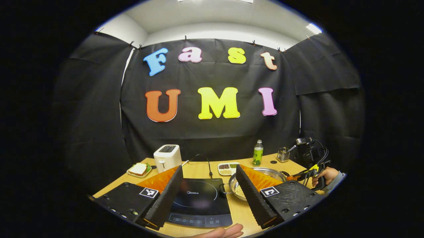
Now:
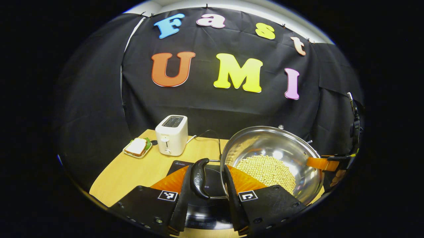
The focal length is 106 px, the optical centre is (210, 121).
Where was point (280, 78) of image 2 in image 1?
[256, 99]
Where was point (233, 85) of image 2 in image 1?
[214, 115]
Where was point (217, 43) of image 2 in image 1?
[196, 78]
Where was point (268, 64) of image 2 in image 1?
[243, 89]
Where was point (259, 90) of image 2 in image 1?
[238, 115]
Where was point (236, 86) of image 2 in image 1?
[217, 116]
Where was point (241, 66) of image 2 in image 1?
[219, 97]
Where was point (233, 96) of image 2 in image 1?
[216, 124]
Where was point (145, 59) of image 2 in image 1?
[140, 96]
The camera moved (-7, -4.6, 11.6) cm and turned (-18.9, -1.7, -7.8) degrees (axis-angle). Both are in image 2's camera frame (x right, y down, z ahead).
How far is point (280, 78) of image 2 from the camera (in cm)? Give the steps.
Match in image 1: (256, 99)
Lens distortion: too large to triangulate
Depth: about 60.2 cm
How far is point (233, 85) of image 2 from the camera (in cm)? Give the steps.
Match in image 1: (214, 115)
Lens distortion: too large to triangulate
Depth: about 66.8 cm
